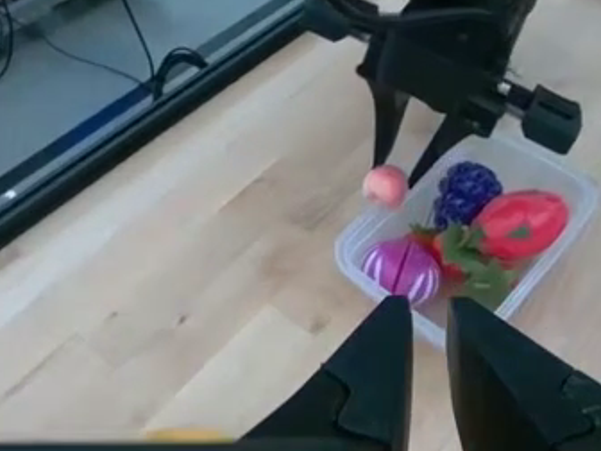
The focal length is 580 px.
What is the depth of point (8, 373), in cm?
39.6
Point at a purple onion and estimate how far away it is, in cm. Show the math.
Pixel: (401, 265)
Endpoints: (374, 246), (435, 292)
Size in pixels = √((435 - 374)² + (292 - 246)²) = 76 px
Actual size ≈ 5.1 cm
Depth = focal length × actual size / size in pixels = 580 × 5.1 / 76 = 38.9 cm
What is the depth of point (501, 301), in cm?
39.1
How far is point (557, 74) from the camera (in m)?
0.580
